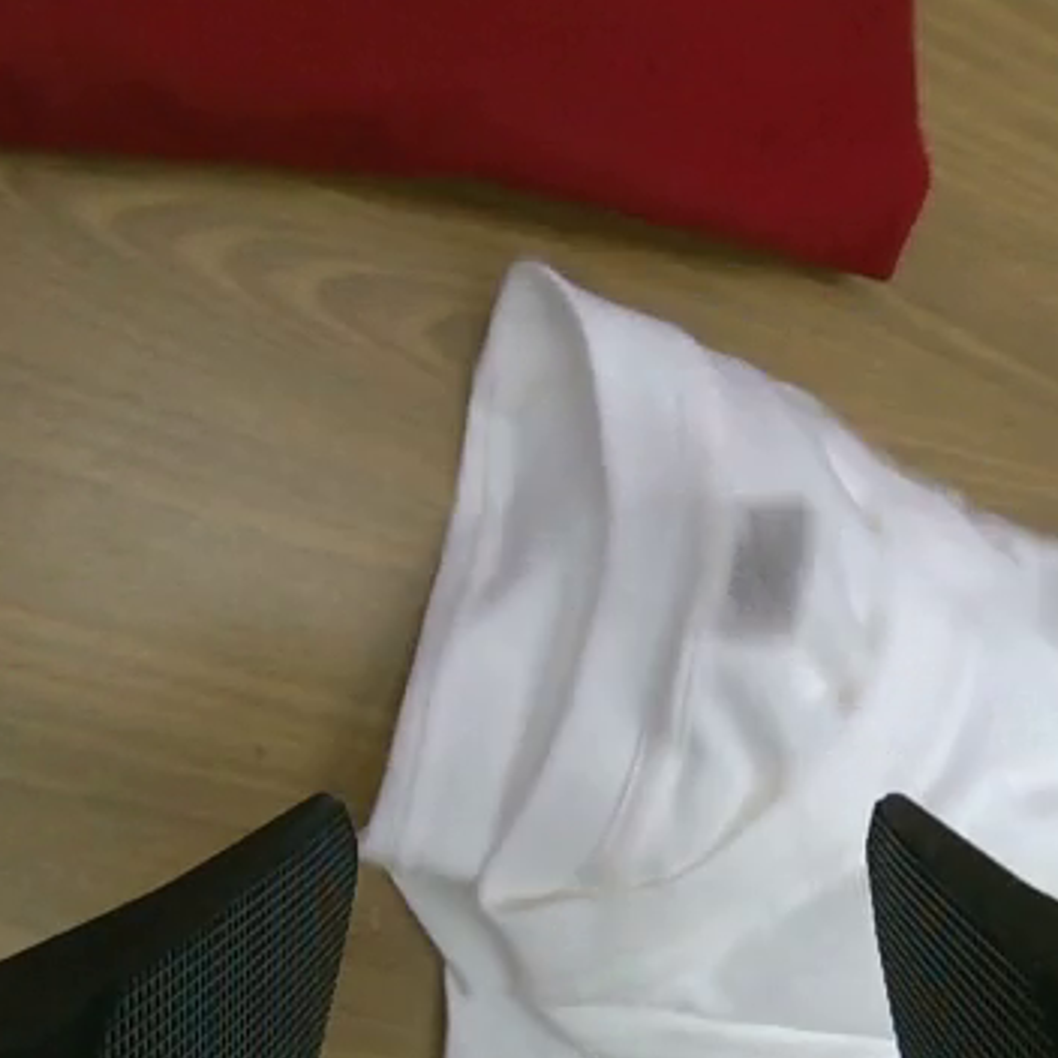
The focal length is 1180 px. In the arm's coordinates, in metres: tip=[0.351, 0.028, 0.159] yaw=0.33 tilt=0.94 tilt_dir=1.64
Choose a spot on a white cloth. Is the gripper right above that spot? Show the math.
White cloth: at (716, 629)
Where the gripper would land: (447, 766)
Gap right in the picture ≈ 0.051 m
Gap up in the picture ≈ 0.029 m
Picture right, in the arm's axes = (cos(yaw), sin(yaw)) = (cos(0.33), sin(0.33)) = (0.946, 0.324)
Picture up, in the arm's axes = (-sin(yaw), cos(yaw)) = (-0.324, 0.946)
Move = gap right * picture right + gap up * picture up = 0.051 * (0.946, 0.324) + 0.029 * (-0.324, 0.946) = (0.039, 0.044) m
Target = tip + move = (0.351, 0.028) + (0.039, 0.044) = (0.390, 0.072) m
Length of the move = sqrt(0.039^2 + 0.044^2) = 0.059 m
Lined up (within 0.02 m)? 0.059 >= 0.02, so no
